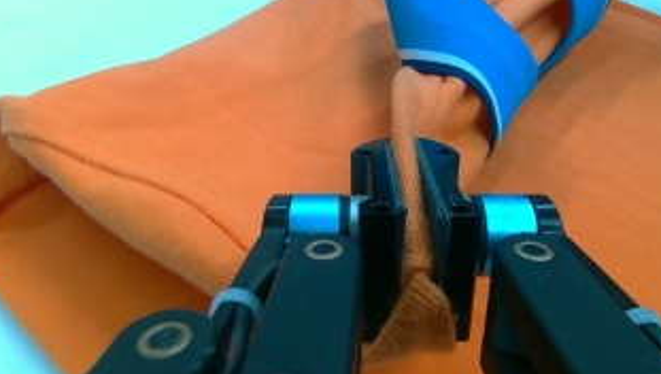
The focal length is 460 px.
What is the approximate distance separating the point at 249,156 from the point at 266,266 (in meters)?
0.107

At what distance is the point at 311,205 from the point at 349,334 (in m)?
0.038

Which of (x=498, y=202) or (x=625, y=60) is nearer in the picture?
(x=498, y=202)

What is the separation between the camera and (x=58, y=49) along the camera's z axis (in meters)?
0.247

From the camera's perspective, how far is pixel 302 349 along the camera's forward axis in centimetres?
5.5

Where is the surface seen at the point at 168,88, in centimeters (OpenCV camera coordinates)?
(-6.7, -4.1, 19.5)

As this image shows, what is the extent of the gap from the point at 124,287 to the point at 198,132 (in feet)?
0.211

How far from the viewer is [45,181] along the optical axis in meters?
0.178

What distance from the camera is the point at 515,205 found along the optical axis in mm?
86

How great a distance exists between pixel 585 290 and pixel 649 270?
14.7cm

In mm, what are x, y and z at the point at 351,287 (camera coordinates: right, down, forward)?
(3, 14, 66)

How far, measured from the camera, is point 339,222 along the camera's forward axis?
0.089 m

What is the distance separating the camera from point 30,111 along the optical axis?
143 millimetres

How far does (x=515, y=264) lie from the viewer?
69 millimetres

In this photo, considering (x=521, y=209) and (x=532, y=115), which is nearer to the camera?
(x=521, y=209)

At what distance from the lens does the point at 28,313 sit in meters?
0.147

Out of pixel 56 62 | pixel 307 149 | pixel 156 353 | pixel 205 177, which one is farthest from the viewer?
pixel 56 62

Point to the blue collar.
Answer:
(487, 20)
